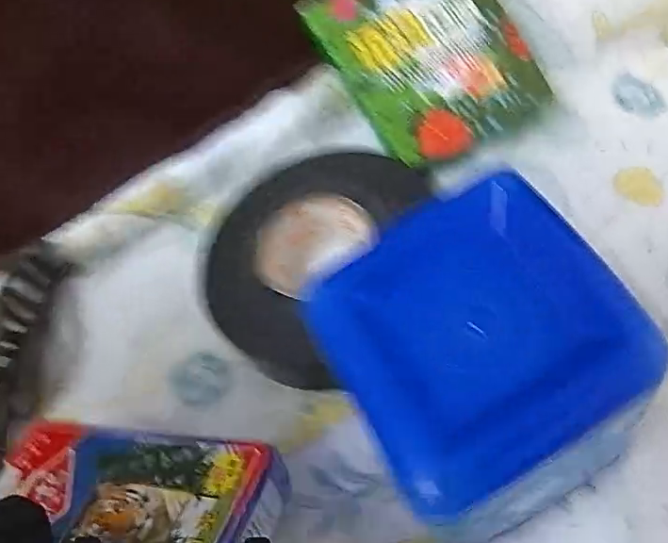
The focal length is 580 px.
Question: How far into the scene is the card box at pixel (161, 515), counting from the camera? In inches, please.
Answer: 4.7 in

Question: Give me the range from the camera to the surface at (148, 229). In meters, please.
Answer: 0.223 m

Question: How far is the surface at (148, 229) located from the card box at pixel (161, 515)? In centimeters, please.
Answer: 13.1 cm

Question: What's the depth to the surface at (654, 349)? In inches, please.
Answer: 3.8 in

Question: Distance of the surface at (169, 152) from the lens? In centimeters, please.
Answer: 22.2 cm

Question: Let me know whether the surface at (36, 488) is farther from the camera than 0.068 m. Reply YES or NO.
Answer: YES

